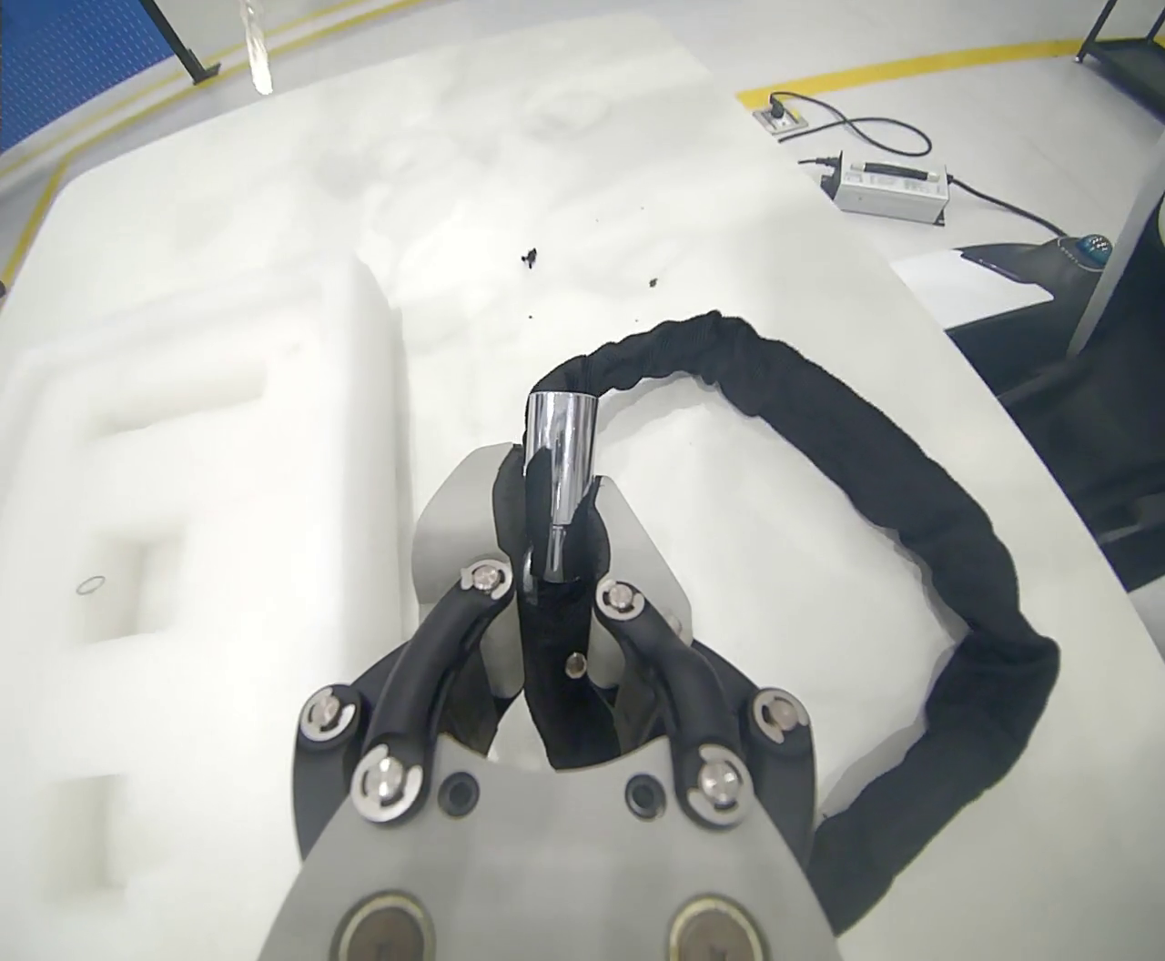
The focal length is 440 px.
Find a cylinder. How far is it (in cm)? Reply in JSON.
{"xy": [560, 419], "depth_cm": 12.1}
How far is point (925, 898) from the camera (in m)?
0.118
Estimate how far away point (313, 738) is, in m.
0.068
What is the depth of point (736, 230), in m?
0.247
